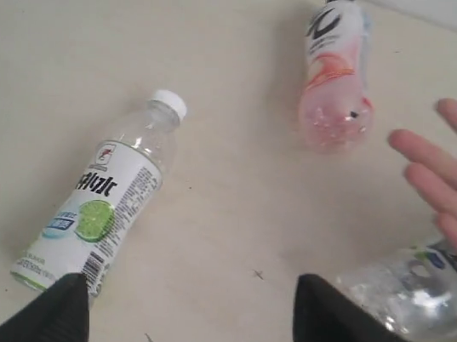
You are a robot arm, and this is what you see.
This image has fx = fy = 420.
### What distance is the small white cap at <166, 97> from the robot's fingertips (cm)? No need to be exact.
About 31 cm from the small white cap at <166, 97>.

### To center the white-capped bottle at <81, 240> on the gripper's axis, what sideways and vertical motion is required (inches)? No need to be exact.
Aligning the claw with the white-capped bottle at <81, 240> in gripper coordinates takes 3 in left and 3 in down.

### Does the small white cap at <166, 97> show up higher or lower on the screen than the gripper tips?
In the camera image, the small white cap at <166, 97> appears higher than the gripper tips.

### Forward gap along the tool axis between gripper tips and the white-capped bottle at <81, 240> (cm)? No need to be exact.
The white-capped bottle at <81, 240>: 19 cm.

